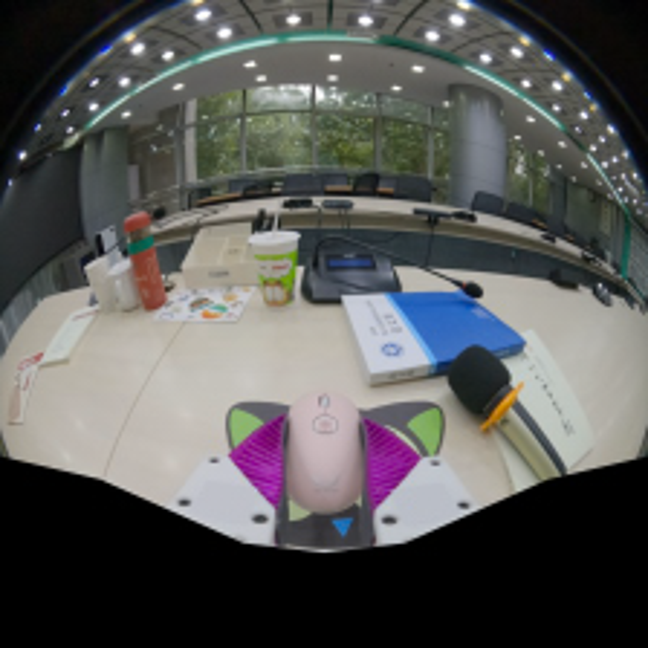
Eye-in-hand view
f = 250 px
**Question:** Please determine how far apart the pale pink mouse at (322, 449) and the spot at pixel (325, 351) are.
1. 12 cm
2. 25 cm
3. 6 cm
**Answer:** 2. 25 cm

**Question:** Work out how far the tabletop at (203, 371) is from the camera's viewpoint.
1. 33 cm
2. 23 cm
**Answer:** 1. 33 cm

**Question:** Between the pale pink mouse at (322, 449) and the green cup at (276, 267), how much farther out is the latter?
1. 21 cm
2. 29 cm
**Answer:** 2. 29 cm

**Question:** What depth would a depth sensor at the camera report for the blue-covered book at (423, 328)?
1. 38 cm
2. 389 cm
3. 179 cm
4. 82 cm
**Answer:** 1. 38 cm

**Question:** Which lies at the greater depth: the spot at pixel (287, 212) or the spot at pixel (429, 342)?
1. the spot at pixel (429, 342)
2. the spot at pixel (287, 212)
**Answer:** 2. the spot at pixel (287, 212)

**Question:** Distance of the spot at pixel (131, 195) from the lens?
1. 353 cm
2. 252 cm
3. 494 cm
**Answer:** 1. 353 cm

